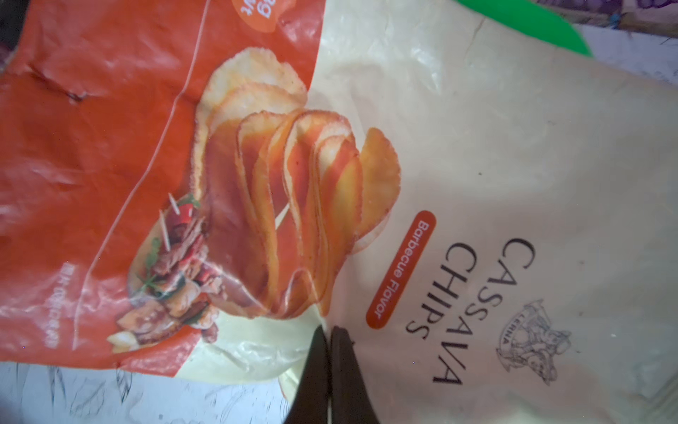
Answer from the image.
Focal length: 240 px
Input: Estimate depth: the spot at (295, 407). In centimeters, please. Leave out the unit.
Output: 6
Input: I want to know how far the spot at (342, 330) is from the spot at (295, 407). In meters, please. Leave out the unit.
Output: 0.04
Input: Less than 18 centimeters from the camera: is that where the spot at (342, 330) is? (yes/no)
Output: Yes.
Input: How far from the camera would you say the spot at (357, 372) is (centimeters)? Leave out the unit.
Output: 8
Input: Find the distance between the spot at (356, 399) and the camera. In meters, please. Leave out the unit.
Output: 0.06
